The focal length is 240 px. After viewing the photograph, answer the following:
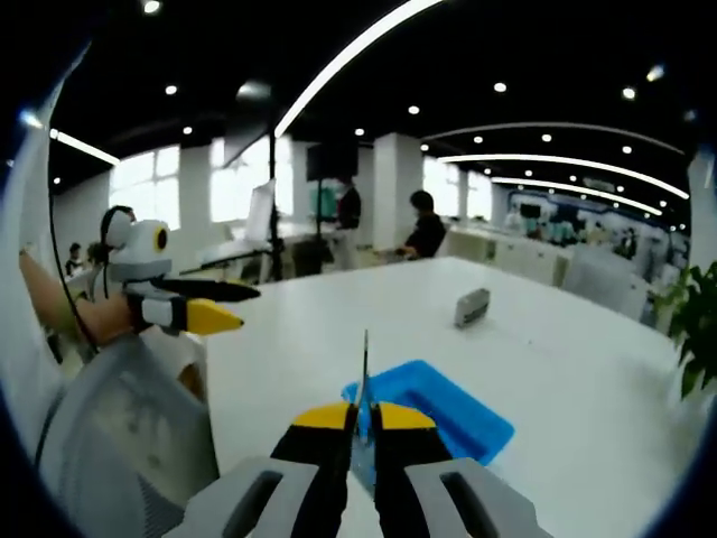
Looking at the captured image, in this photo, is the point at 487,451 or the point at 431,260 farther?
the point at 431,260

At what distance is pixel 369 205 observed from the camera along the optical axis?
4571mm

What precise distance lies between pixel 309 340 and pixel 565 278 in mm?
3142

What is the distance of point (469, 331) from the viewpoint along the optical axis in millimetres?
483

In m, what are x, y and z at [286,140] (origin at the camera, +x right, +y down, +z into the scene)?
(-1.363, -2.635, 3.538)

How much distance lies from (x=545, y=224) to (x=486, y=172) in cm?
228.2

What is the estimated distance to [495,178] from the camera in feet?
16.675

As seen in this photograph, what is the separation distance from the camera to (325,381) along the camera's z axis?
1.110 ft

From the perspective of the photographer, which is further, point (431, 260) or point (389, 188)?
point (389, 188)

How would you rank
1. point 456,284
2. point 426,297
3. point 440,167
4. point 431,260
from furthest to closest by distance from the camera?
point 440,167, point 431,260, point 456,284, point 426,297

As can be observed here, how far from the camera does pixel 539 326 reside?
0.478 metres

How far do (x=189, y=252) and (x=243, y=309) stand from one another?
3.883 m

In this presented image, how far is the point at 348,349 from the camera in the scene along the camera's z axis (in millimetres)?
425

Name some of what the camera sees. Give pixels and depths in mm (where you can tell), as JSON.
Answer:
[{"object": "container", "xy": [448, 414], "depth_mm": 257}, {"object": "tweezers", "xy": [365, 377]}]

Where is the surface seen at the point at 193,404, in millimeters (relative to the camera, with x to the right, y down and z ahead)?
(-225, 157, 229)

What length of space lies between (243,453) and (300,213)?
4.307m

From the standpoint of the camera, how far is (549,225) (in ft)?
12.140

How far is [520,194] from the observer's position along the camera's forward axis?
14.986 feet
